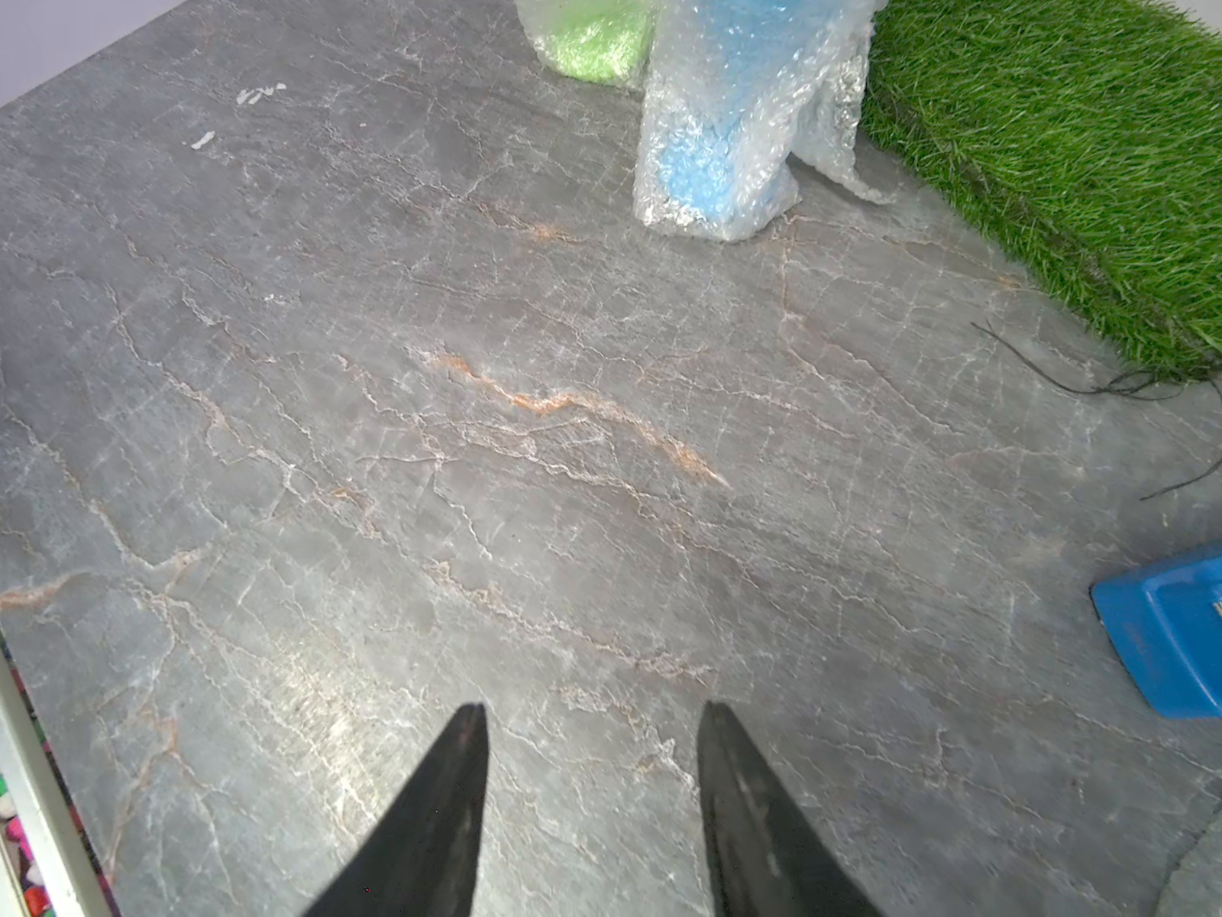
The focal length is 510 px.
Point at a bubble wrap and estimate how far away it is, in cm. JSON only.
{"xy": [759, 71], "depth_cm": 23.7}
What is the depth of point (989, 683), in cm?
22.0
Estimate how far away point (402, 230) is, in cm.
33.3
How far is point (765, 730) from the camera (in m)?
0.218
